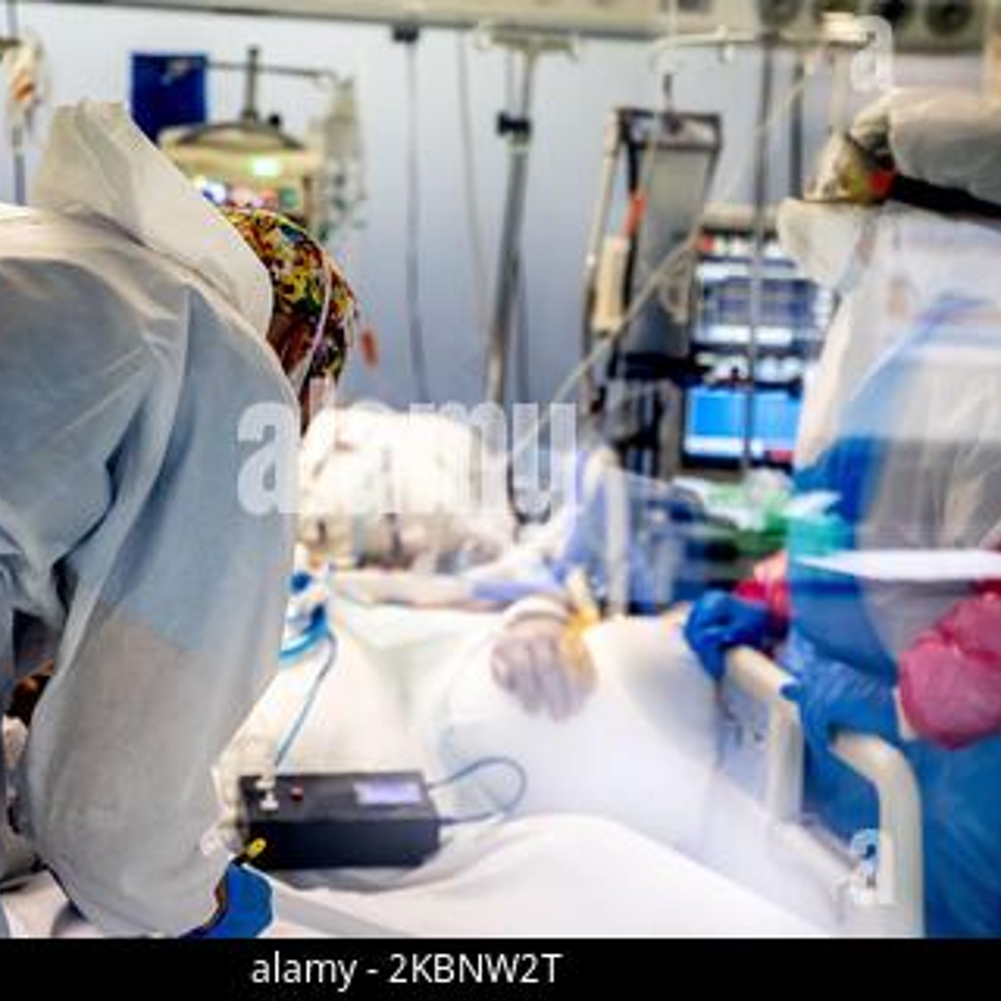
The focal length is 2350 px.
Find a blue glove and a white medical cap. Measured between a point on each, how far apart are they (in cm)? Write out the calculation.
Blue glove: pixel (843, 702), depth ≈ 299.0 cm
White medical cap: pixel (965, 148), depth ≈ 278.2 cm
Gap in the image plane ≈ 68.2 cm
Depth gap = 299.0 - 278.2 = 20.8 cm
Straight-line distance = sqrt(gap in the image plane^2 + depth gap^2) = sqrt(68.2^2 + 20.8^2) = 71.3 cm
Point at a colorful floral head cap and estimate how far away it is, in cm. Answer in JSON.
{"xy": [301, 292], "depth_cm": 243.2}
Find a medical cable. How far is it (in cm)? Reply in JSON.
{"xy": [649, 286], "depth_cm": 376.2}
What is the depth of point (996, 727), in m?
2.815
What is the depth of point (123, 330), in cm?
217.2
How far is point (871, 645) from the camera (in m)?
2.923
